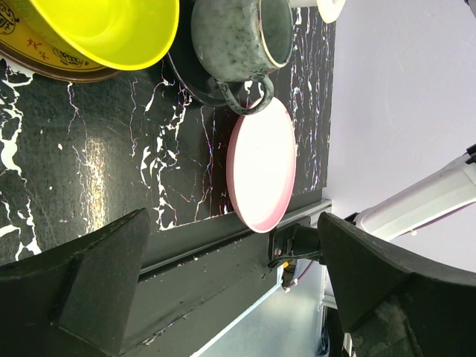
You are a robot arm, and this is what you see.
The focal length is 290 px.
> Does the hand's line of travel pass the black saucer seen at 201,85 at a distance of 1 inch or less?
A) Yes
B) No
B
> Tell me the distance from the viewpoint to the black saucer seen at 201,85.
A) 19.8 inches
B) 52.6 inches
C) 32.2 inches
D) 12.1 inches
D
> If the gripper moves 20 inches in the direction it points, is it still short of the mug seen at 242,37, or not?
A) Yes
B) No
B
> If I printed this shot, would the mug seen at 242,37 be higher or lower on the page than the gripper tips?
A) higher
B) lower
A
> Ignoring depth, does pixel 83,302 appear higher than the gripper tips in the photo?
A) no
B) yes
A
